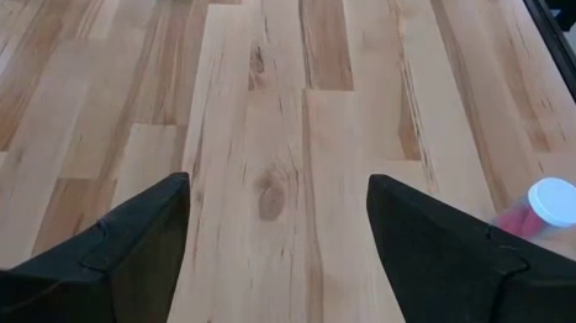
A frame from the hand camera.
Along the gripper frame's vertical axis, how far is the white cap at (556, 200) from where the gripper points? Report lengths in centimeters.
down by 5.6 centimeters
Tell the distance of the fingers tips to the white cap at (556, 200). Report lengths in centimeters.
18.9 centimeters
